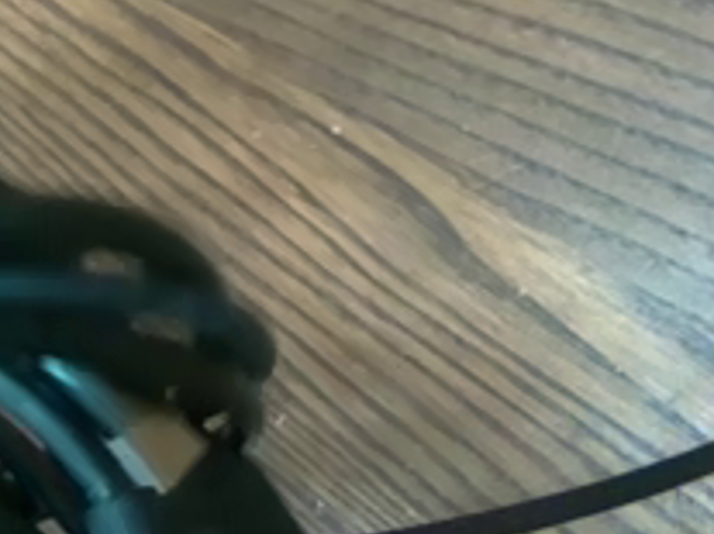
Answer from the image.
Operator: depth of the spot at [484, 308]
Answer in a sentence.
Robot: The spot at [484, 308] has a depth from the camera of 233 millimeters.
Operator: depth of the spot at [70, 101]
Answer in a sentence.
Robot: The spot at [70, 101] has a depth from the camera of 279 millimeters.
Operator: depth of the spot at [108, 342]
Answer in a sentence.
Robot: The spot at [108, 342] has a depth from the camera of 91 millimeters.
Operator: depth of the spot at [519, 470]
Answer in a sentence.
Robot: The spot at [519, 470] has a depth from the camera of 225 millimeters.
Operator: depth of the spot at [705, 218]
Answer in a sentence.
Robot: The spot at [705, 218] has a depth from the camera of 220 millimeters.
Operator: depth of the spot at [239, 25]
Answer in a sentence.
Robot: The spot at [239, 25] has a depth from the camera of 264 millimeters.
